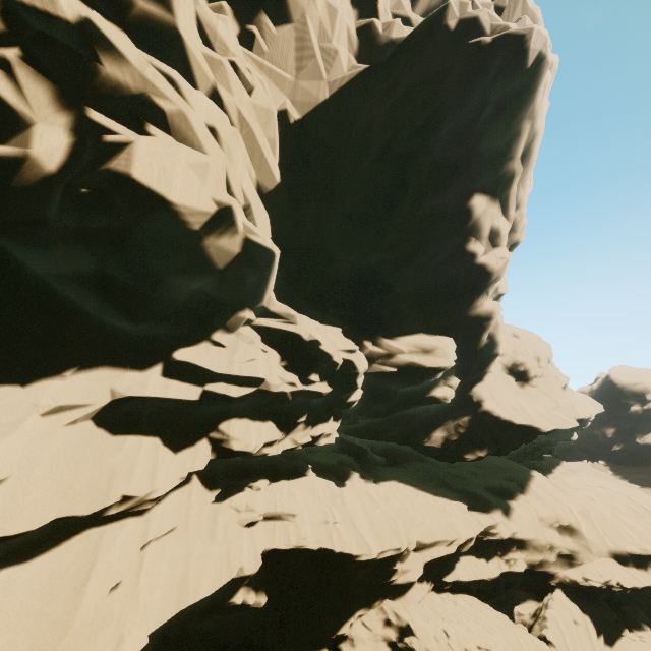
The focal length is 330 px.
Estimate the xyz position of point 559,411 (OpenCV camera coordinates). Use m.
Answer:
(18.67, 6.84, 25.92)

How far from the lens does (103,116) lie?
6.95m

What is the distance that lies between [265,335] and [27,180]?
969 cm

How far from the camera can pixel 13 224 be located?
678 cm

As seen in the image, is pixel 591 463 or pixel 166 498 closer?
pixel 166 498

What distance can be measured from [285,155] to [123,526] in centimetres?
1606

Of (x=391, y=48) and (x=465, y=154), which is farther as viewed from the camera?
(x=465, y=154)

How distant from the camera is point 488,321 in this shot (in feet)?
82.4

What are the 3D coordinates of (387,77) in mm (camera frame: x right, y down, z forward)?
(3421, -13768, 18094)

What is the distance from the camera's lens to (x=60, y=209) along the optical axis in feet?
22.0

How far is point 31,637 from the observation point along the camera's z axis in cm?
590

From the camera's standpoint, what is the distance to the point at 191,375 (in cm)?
1112

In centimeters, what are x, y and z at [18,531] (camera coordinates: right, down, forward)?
(-575, 386, 610)

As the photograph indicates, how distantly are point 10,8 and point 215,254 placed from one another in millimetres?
5839

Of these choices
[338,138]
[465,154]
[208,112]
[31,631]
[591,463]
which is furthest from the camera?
[591,463]

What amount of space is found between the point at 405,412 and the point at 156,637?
20210 mm

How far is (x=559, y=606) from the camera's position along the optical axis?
18.9 metres

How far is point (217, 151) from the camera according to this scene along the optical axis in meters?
9.07

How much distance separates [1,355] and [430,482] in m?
26.8

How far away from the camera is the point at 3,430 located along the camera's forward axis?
633 centimetres

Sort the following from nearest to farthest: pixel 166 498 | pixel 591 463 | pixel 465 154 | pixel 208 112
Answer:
pixel 208 112
pixel 166 498
pixel 465 154
pixel 591 463

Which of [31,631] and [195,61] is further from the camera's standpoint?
[195,61]

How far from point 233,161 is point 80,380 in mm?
7546
